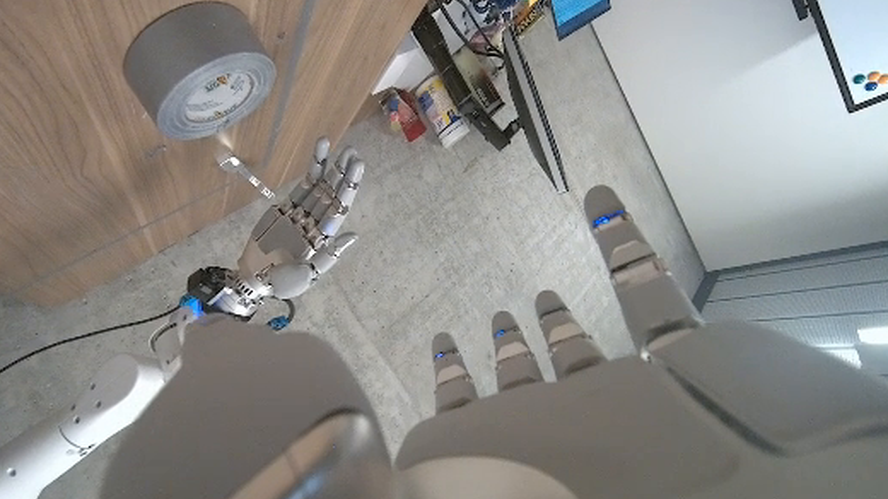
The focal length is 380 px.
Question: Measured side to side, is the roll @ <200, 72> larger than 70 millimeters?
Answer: Yes.

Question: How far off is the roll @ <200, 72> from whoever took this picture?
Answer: 35.4 centimeters.

